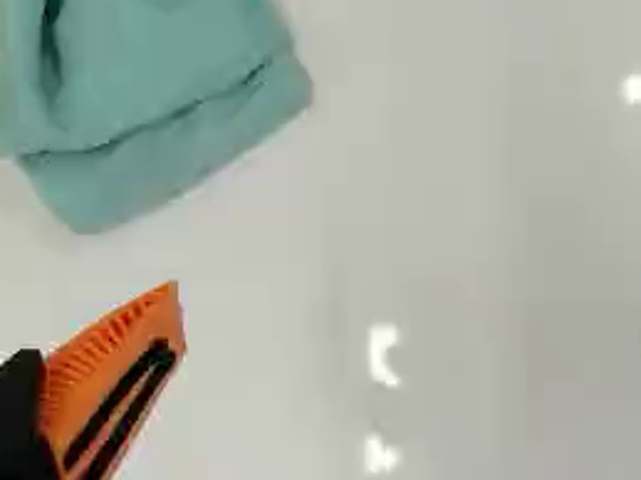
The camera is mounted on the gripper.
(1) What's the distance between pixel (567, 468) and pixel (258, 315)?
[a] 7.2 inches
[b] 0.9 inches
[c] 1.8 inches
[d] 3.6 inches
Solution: [a]
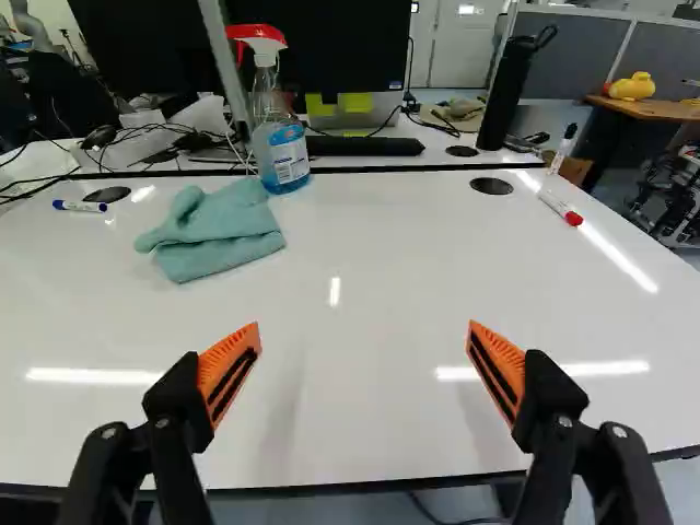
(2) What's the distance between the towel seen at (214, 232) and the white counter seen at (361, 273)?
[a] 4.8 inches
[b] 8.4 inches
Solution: [b]
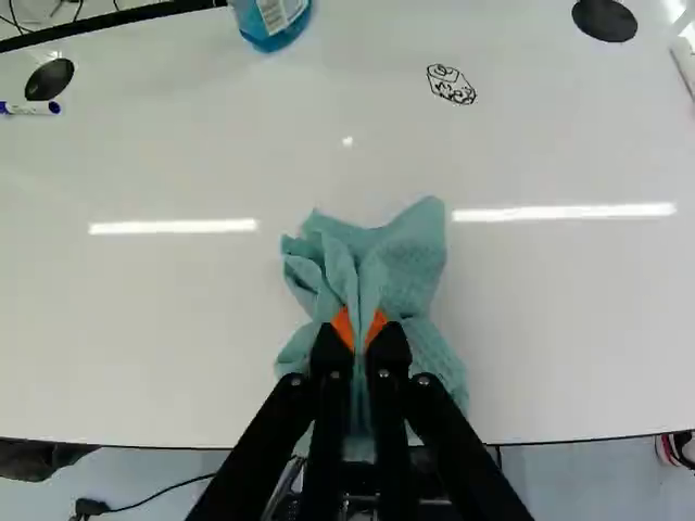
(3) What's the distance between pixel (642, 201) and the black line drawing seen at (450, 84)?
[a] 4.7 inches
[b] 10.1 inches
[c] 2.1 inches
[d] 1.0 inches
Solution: [b]
